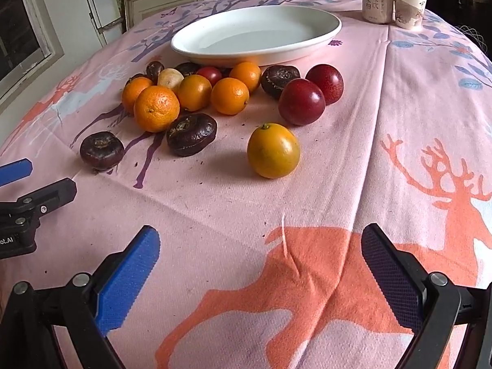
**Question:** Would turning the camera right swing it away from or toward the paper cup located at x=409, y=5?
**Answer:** toward

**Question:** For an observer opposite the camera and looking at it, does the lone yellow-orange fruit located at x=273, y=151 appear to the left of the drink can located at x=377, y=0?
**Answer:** no

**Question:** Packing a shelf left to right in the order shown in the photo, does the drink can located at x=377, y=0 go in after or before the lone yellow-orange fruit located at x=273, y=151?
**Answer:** after

